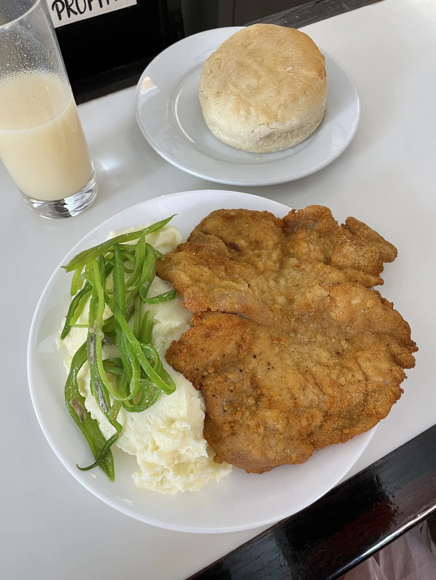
(1) The mashed potato @ (169, 414): how long?
A) 240 mm B) 163 mm
Solution: B
(2) I want to know how far the mashed potato @ (169, 414) is from the camera.
A) 387 mm B) 227 mm
Solution: A
(3) open gripper how much for the round bun @ (264, 88)?
A) 106 mm B) 153 mm
Solution: A
(4) What distance is the round bun @ (264, 88) from the camera at?
A) 155 mm B) 285 mm C) 958 mm D) 522 mm
Solution: D
